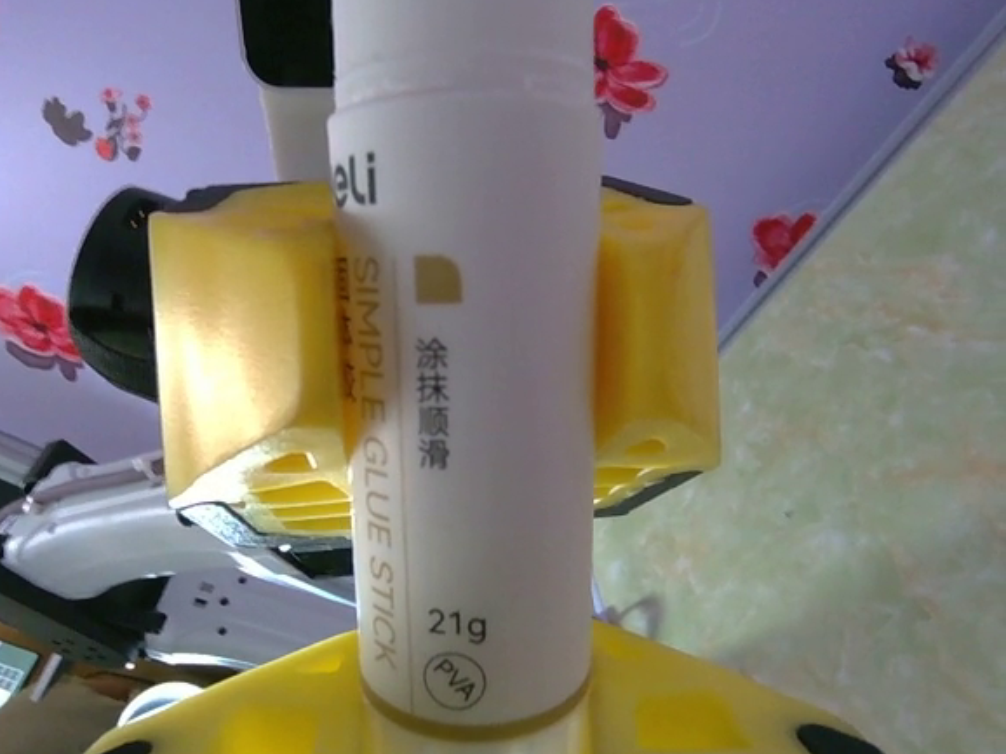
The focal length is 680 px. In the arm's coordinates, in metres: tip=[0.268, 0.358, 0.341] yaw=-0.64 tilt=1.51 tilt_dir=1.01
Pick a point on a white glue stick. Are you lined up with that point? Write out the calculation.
White glue stick: at (467, 138)
Spot straight below the gripper: (471, 657)
Offset right in the picture ≈ 0.056 m
Offset up in the picture ≈ -0.008 m, after correcting for the viewing angle (in raw pixels, the point is above the landing spot)
Picture right, in the arm's axes = (cos(yaw), sin(yaw)) = (cos(-0.64), sin(-0.64)) = (0.802, -0.597)
Picture up, in the arm's axes = (-sin(yaw), cos(yaw)) = (0.597, 0.802)
Move = offset right · picture right + offset up · picture up = 0.056 · (0.802, -0.597) + (-0.008) · (0.597, 0.802) = (0.040, -0.040) m
Goal = tip + move = (0.268, 0.358) + (0.040, -0.040) = (0.308, 0.318) m
Length of the move = √(0.040² + (-0.040)²) = 0.057 m
Lined up (within 0.02 m)? 0.057 ≥ 0.02, so no
